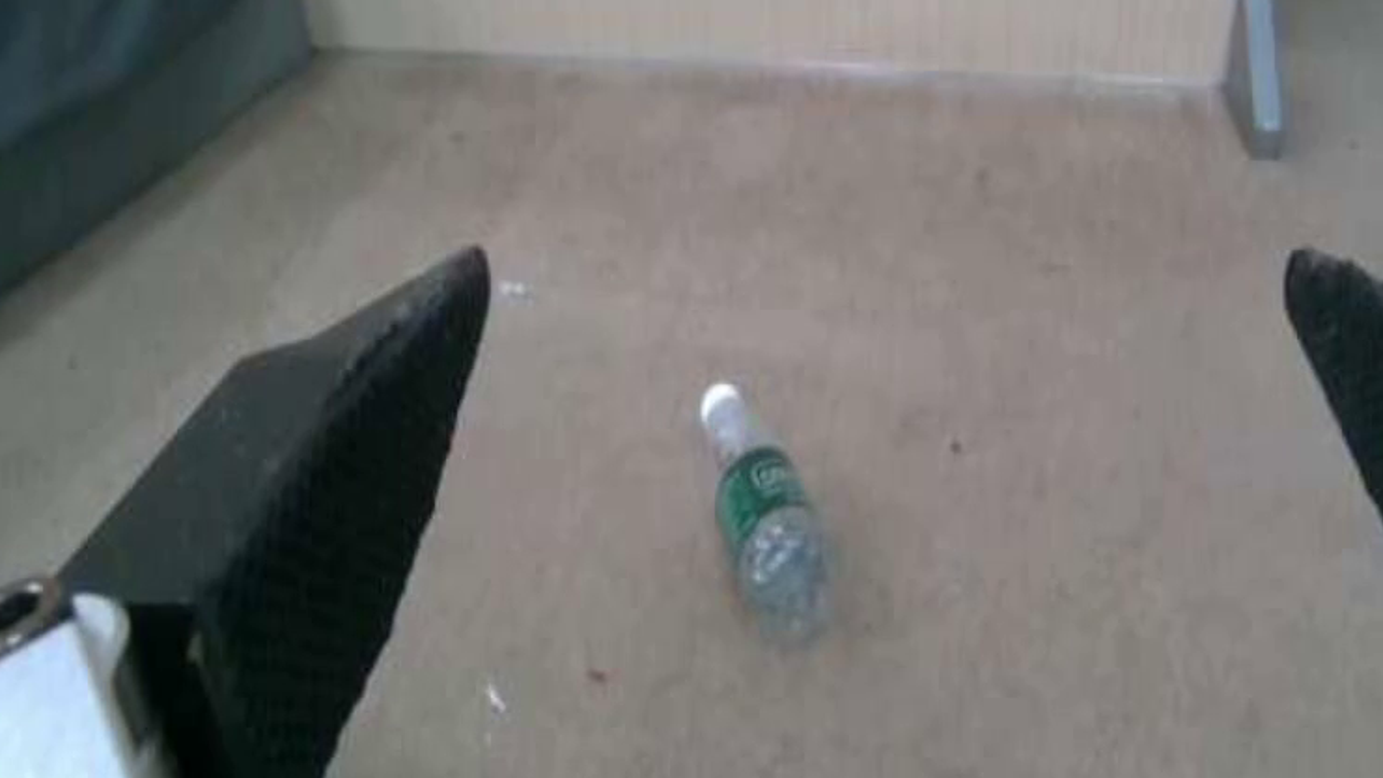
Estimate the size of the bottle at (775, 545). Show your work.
True size ≈ 17.6 cm
Edges: (724, 383), (806, 639)
Size in the image = √((806 − 724)² + (639 − 383)²) = 269 px
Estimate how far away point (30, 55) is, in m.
0.845
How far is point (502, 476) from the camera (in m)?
0.663
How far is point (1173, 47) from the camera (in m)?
1.085
